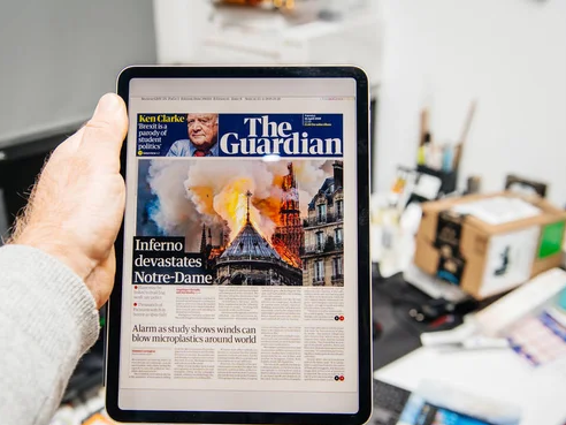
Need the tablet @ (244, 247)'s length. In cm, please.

around 24.6 centimeters

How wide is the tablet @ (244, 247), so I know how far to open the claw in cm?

around 17.4 centimeters

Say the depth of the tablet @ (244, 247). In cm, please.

around 54.0 centimeters

